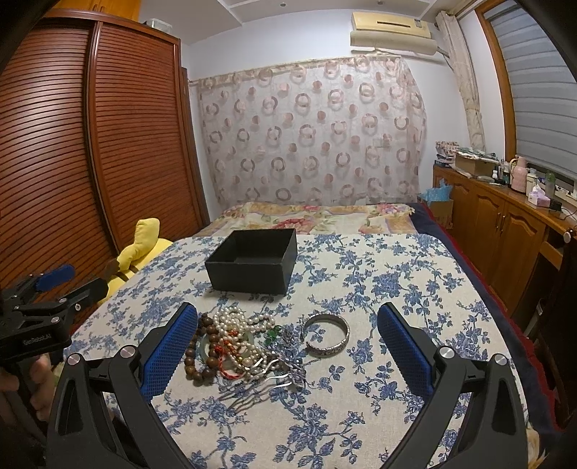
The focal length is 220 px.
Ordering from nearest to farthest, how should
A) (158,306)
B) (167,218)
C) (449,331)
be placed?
(449,331) → (158,306) → (167,218)

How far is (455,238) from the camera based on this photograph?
149.9 centimetres

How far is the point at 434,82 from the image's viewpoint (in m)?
1.415

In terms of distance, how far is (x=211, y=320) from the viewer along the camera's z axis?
27.1cm

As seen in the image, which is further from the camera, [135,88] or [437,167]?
[437,167]

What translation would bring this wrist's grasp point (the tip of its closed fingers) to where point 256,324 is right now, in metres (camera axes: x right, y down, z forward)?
(-0.042, 0.073, 0.155)

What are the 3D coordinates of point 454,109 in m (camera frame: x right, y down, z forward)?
(1.705, -1.374, 1.466)

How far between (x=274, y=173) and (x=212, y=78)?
1325mm

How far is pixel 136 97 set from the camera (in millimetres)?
762

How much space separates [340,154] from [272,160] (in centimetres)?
68.1

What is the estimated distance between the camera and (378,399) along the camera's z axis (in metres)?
0.164

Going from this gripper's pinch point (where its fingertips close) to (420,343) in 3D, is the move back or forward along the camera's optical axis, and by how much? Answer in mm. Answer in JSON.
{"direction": "back", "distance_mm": 60}

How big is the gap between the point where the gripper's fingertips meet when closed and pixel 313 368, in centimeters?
13.3

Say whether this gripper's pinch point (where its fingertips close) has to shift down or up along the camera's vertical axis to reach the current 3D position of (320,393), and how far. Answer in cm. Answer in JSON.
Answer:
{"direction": "down", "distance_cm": 11.3}

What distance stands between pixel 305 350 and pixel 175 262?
1.242 ft

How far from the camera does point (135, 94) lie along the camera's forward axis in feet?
2.468

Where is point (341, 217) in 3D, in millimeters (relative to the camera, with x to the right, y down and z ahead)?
(337, -166, 1359)

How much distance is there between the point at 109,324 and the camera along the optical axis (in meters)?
0.282

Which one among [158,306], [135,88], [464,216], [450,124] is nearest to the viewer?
[158,306]

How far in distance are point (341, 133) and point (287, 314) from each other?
2.051 metres

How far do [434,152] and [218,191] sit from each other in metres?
2.392

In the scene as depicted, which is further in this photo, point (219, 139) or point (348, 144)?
point (219, 139)

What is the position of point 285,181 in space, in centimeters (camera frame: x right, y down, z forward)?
(-1.6, -63.3, 221.7)

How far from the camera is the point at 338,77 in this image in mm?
1648

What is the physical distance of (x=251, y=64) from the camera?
171.7 centimetres

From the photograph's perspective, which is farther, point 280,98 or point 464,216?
point 280,98

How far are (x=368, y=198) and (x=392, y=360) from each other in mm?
2135
